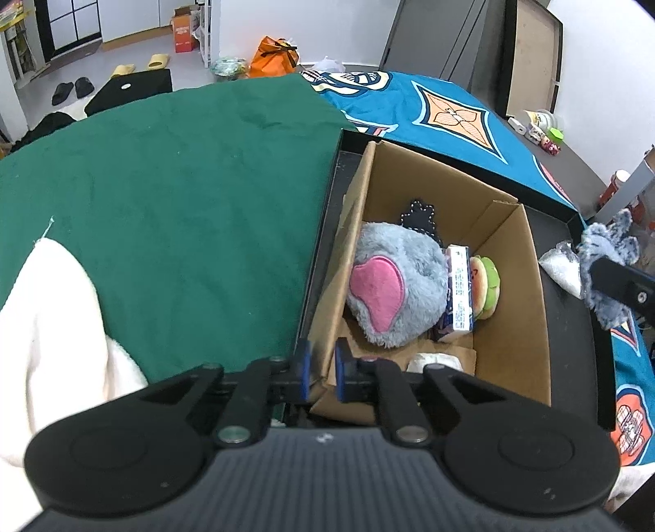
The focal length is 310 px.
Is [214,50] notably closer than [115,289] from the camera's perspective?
No

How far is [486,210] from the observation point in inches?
10.16

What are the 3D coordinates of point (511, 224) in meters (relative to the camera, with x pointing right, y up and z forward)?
(0.180, 0.046, 0.247)

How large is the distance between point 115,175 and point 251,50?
1214mm

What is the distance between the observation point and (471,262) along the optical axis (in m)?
0.250

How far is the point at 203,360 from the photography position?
228 mm

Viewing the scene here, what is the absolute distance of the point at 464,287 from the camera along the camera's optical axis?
222 mm

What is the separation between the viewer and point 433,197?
26.5cm

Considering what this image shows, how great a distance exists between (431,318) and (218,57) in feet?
4.842

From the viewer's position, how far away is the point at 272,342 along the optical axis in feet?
0.806

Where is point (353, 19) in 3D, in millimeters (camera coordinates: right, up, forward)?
(160, 1282, 1143)

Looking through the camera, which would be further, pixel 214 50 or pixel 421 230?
pixel 214 50

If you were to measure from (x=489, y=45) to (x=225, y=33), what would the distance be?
3.567 feet

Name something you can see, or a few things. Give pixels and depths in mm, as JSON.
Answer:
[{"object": "plush burger", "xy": [487, 287], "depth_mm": 231}, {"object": "green cloth", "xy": [184, 197], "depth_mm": 309}, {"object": "cardboard box", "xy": [528, 287], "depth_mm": 203}]

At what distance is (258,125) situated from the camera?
15.35 inches

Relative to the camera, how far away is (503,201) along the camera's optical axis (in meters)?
0.245

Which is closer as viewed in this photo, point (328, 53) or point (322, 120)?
point (322, 120)

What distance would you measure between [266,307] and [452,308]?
0.154 m
